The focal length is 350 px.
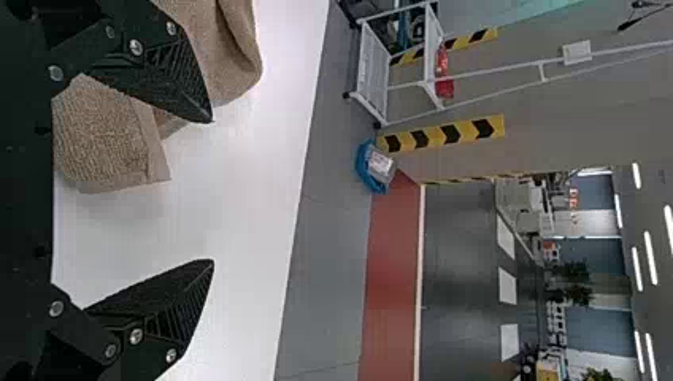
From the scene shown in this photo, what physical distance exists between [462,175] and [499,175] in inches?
10.02

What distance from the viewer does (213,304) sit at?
0.28 m

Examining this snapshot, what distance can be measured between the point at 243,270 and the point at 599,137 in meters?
2.20

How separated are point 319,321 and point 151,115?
159.5 centimetres

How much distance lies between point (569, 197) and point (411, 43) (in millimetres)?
9242

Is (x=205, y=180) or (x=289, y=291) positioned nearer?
(x=205, y=180)

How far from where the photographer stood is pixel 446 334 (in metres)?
3.28

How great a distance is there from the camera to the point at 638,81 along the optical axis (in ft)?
5.21

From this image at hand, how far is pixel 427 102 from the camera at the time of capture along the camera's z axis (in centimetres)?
217.4

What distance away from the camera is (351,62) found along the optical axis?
7.058 ft

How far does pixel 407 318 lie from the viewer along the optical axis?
2.54 meters

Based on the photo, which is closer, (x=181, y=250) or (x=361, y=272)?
(x=181, y=250)

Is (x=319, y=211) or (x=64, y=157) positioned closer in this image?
(x=64, y=157)

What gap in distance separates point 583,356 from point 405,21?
45.448 feet

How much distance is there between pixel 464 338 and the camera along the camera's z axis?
12.324 ft

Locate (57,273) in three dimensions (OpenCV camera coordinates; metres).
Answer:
(-0.167, 0.050, 0.200)

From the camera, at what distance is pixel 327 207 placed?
179.6cm

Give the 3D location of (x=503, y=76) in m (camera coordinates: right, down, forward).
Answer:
(0.935, -0.647, 1.975)

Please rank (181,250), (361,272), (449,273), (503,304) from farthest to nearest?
(503,304) → (449,273) → (361,272) → (181,250)

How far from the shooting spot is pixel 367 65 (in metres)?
2.15

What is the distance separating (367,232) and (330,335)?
65.2cm

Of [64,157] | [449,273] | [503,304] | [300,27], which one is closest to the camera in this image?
[64,157]

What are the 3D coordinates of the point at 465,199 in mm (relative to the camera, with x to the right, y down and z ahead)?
(1560, 127, 4327)
